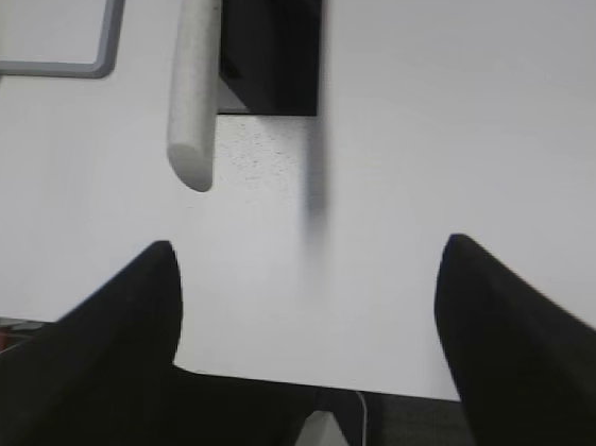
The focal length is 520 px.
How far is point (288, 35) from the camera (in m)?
0.388
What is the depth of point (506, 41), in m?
0.368
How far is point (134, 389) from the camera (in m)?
0.093
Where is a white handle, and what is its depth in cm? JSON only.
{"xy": [191, 126], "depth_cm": 23.3}
